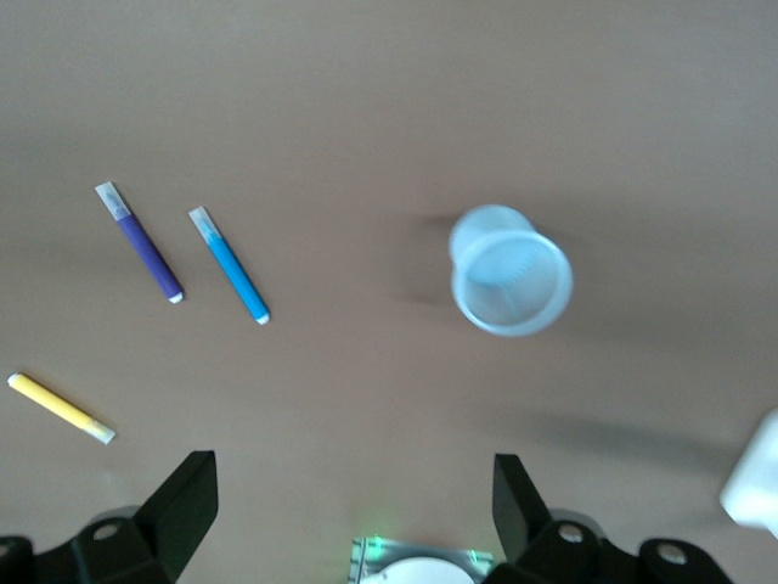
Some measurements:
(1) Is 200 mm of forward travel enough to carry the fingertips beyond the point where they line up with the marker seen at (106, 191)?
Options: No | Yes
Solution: No
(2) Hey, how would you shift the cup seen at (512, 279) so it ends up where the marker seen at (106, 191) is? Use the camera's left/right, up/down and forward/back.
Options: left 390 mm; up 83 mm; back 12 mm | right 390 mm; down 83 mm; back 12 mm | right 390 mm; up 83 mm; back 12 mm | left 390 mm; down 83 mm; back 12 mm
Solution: left 390 mm; up 83 mm; back 12 mm
